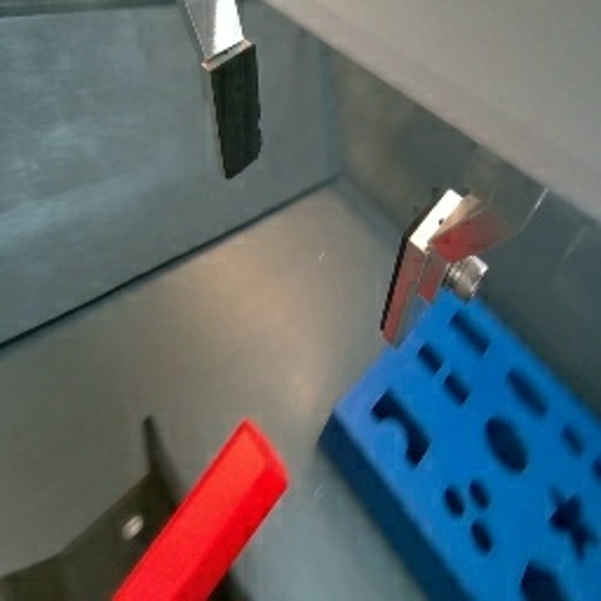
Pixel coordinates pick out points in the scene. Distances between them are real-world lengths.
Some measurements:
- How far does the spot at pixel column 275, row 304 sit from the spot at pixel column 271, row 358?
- about 58mm
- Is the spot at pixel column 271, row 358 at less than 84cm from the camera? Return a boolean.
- true
